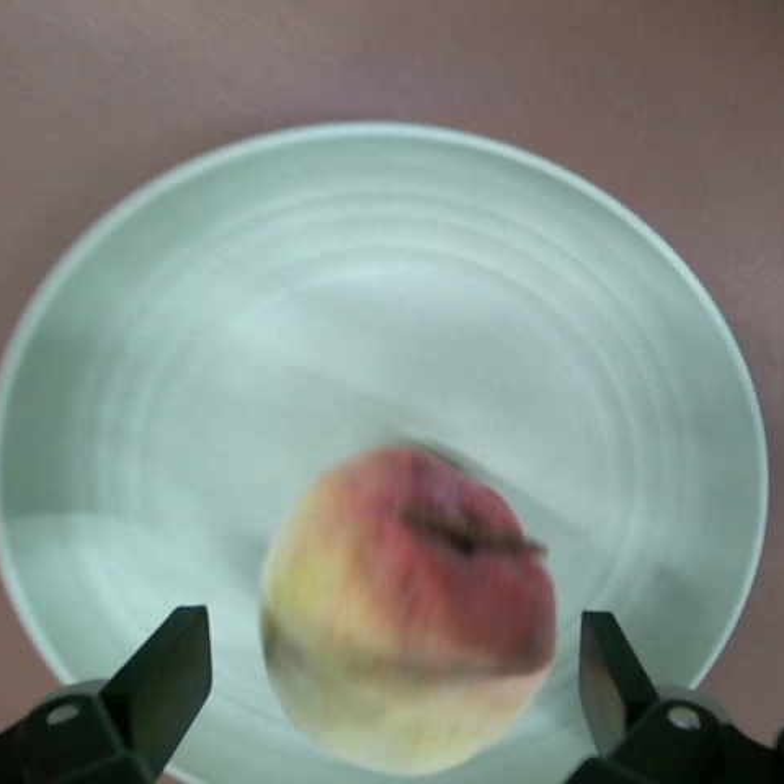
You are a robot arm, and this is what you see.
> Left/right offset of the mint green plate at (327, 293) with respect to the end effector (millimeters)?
For the mint green plate at (327, 293): 23 mm left.
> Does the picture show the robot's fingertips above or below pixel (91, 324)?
In the picture, the robot's fingertips are below pixel (91, 324).
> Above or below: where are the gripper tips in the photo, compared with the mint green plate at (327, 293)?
In the photo, the gripper tips are below the mint green plate at (327, 293).
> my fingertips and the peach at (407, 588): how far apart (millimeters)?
21 mm, roughly.
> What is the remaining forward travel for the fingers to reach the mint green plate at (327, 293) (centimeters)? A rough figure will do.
About 3 cm.
